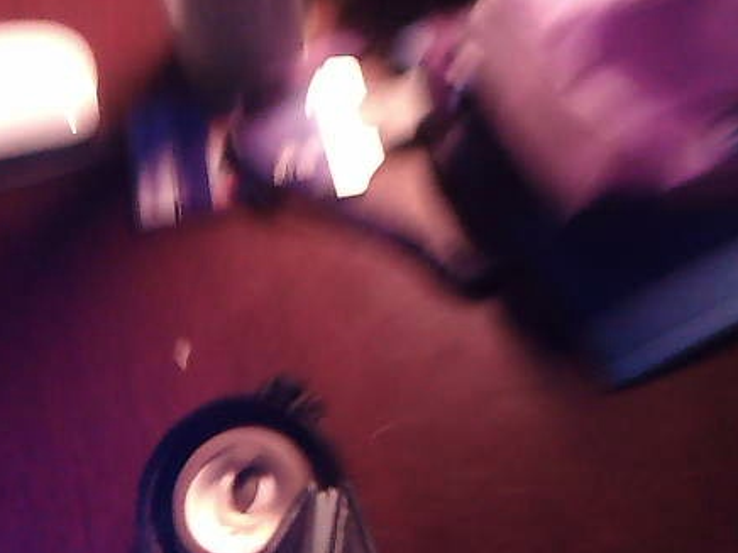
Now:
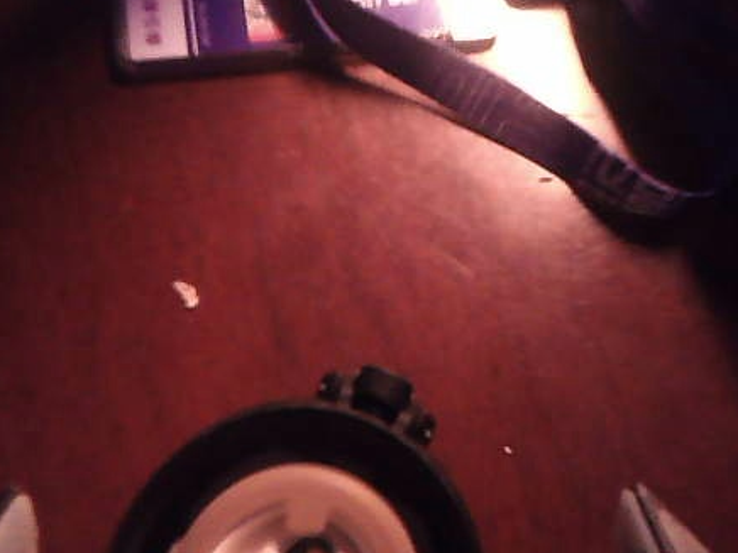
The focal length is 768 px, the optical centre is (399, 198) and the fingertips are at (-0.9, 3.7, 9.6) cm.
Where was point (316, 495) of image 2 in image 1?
[249, 444]
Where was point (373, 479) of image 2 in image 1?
[278, 434]
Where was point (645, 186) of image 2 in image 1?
[468, 264]
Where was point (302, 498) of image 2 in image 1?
[241, 446]
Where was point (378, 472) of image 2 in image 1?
[280, 430]
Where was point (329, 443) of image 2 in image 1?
[254, 417]
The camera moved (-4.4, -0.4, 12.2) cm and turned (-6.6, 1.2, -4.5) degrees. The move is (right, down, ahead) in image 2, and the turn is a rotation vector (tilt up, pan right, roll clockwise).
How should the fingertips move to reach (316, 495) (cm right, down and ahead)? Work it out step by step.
Same point in image 1: (249, 444)
Lens distortion: small
With the camera's turn undone = (249, 444) rotated by (6.6, -1.2, 4.5) degrees = (222, 338)
Parallax in y = 338 - 495 = -157 px
Pixels from centre = 338 - 198 = 140 px
Depth = (focal length * move down - pixels from centre * move ahead) / parallax = (768 * (-0.4) - 140 * 12.2) / (-157) = (-307.2 - 1708) / (-157) = -2015.2 / (-157) = 12.8 cm
Right of the camera = (x - centre x) * depth / focal length = (316 - 399) * 12.8 / 768 = -1.4 cm
Down from the camera = (y - centre y) * depth / focal length = (495 - 198) * 12.8 / 768 = 5.0 cm
From the fingertips = (right, down, depth) - fingertips = (-1.4, 5.0, 12.8) - (-0.9, 3.7, 9.6) = (-0.5, 1.3, 3.2) cm
Between the fingers? no
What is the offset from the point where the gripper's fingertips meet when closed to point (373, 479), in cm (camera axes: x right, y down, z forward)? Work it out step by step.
Same point in image 1: (278, 434)
Lens distortion: small
With the camera's turn undone = (278, 434) rotated by (6.6, -1.2, 4.5) degrees = (251, 330)
Parallax in y = 330 - 479 = -149 px
Pixels from centre = 330 - 198 = 132 px
Depth = (focal length * move down - pixels from centre * move ahead) / parallax = (768 * (-0.4) - 132 * 12.2) / (-149) = (-307.2 - 1610.4) / (-149) = -1917.6 / (-149) = 12.9 cm
Right of the camera = (x - centre x) * depth / focal length = (373 - 399) * 12.9 / 768 = -0.4 cm
Down from the camera = (y - centre y) * depth / focal length = (479 - 198) * 12.9 / 768 = 4.7 cm
From the fingertips = (right, down, depth) - fingertips = (-0.4, 4.7, 12.9) - (-0.9, 3.7, 9.6) = (0.5, 1.0, 3.3) cm
Between the fingers? no
